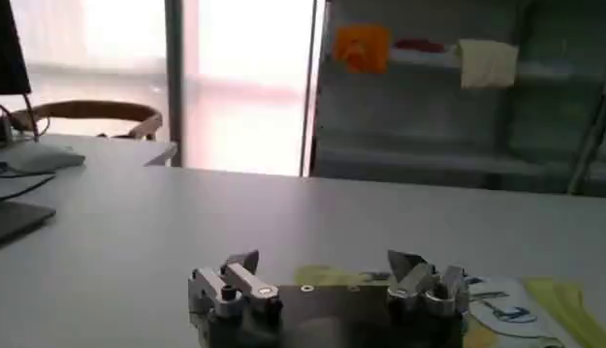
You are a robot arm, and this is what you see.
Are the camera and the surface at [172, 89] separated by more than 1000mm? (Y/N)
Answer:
Y
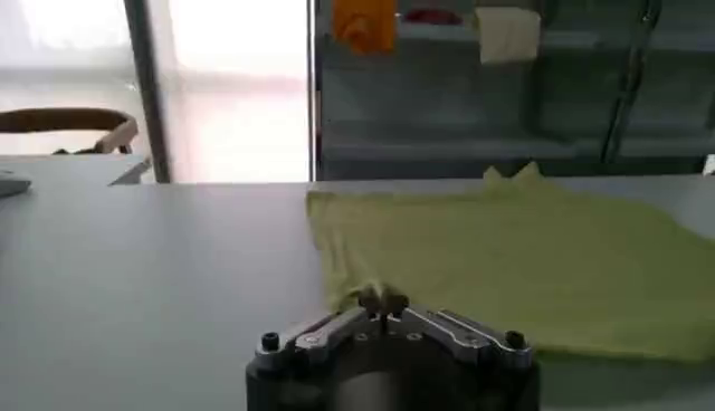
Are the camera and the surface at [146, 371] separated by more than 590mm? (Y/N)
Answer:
N
